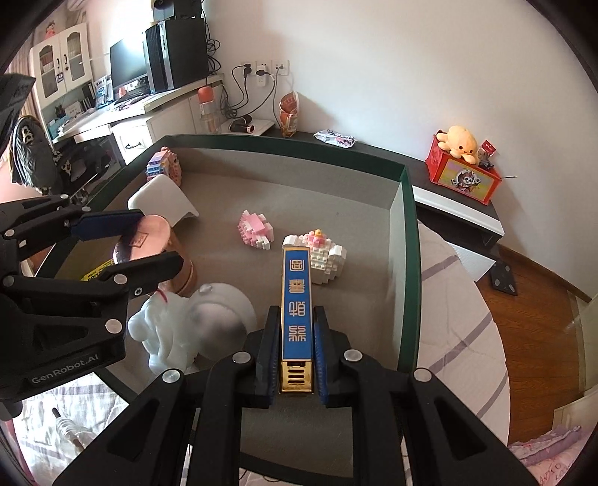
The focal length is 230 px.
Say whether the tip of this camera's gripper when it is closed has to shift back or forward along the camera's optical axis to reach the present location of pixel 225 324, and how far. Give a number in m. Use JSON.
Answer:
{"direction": "back", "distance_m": 0.021}

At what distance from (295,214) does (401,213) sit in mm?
96

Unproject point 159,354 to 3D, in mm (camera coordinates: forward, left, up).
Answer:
(94, 68, -50)

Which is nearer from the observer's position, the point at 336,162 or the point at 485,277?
the point at 336,162

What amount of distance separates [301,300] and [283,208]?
12.8 centimetres

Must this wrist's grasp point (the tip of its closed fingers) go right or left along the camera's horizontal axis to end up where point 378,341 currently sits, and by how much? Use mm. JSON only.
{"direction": "right", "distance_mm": 55}

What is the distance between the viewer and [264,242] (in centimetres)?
17.3

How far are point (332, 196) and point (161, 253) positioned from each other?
0.567 feet

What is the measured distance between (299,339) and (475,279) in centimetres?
123.1

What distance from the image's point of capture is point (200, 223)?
0.206m

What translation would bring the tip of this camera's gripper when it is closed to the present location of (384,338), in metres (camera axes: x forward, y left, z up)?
(0.006, -0.057, -0.017)

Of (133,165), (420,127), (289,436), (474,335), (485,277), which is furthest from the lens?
(485,277)

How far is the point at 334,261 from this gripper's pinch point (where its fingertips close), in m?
0.047

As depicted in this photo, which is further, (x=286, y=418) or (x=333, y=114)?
(x=333, y=114)

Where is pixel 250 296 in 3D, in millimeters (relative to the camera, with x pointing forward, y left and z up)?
(162, 32, -29)

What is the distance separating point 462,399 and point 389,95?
111.3cm

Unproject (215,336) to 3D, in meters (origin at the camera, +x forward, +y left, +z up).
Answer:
(0.107, 0.040, -0.040)

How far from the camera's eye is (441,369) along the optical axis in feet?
0.415

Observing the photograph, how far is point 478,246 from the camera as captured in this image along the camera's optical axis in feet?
2.570

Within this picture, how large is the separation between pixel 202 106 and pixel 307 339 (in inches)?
42.36

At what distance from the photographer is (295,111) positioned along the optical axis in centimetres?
93.9

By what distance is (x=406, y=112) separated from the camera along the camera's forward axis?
81.5cm

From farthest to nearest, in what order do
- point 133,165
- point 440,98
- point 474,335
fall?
point 440,98, point 133,165, point 474,335

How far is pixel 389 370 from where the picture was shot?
0.244ft

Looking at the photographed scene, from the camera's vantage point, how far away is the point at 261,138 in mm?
207

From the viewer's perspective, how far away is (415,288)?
0.111 m

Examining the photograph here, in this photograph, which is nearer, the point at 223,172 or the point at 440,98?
the point at 223,172
